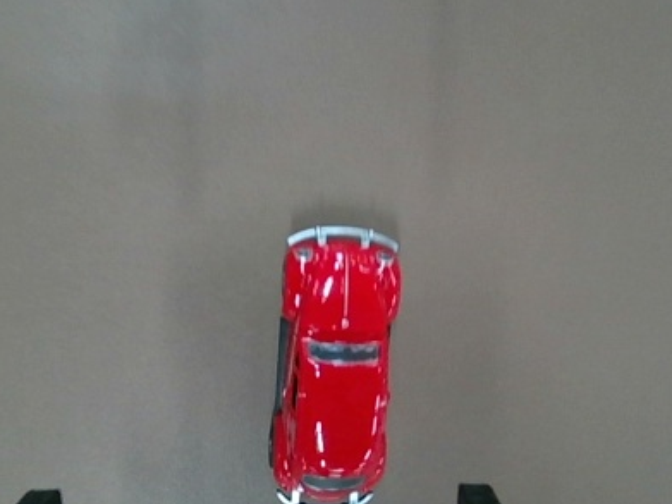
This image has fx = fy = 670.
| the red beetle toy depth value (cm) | 23.2 |
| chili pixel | not found |
